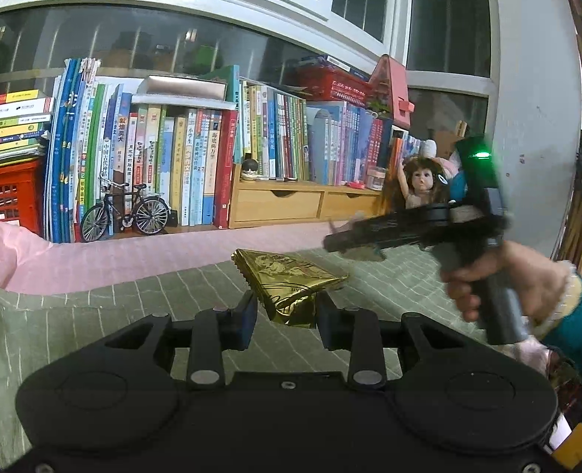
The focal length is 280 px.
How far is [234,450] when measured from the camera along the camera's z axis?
0.04 meters

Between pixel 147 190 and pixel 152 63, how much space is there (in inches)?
15.85

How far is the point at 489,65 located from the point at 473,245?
0.91 m

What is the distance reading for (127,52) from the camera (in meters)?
0.51

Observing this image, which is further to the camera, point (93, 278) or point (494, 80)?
point (494, 80)

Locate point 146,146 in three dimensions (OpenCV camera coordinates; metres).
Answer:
(-0.254, -0.156, 0.422)

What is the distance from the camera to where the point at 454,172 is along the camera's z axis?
726 millimetres

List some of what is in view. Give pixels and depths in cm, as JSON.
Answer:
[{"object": "pink sheet", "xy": [141, 259], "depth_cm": 35.3}, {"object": "gold foil wrapper", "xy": [289, 278], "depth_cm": 14.4}, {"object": "model bicycle", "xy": [126, 214], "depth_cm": 42.2}, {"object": "doll", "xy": [420, 185], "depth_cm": 72.6}]

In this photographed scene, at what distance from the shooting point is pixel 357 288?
382 mm

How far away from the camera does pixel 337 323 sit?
9.9 cm

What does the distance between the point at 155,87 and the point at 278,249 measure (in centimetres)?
37.1

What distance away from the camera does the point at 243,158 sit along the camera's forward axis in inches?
23.13

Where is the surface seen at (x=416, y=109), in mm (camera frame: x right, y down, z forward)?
(492, -489, 919)

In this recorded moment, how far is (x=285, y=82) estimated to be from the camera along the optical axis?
79.3cm

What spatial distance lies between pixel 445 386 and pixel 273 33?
844mm

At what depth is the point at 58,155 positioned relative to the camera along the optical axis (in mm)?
296

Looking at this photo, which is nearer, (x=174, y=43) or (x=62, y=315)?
(x=62, y=315)

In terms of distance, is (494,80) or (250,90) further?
(494,80)
